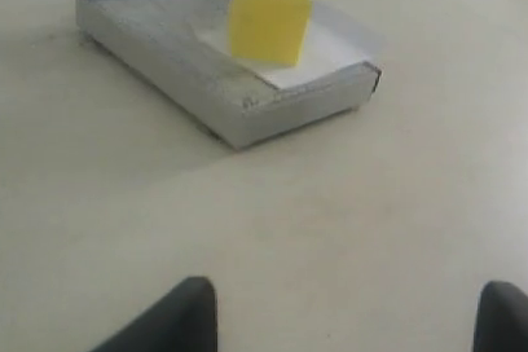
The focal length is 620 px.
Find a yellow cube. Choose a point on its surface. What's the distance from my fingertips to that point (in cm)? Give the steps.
Where the fingertips would meet: at (347, 325), depth ≈ 12.1 cm
Yellow cube: at (271, 7), depth ≈ 52.5 cm
Ahead = object depth - fingertip depth = 52.5 - 12.1 = 40.4 cm
Right of the fingertips ≈ -6.5 cm
Down from the fingertips ≈ -17.4 cm
Straight-line distance = √(ahead² + right² + down²) = √(40.4² + (-6.5)² + (-17.4)²) = 44.5 cm
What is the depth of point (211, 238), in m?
0.415
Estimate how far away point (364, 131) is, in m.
0.576
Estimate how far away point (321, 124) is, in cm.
56.7
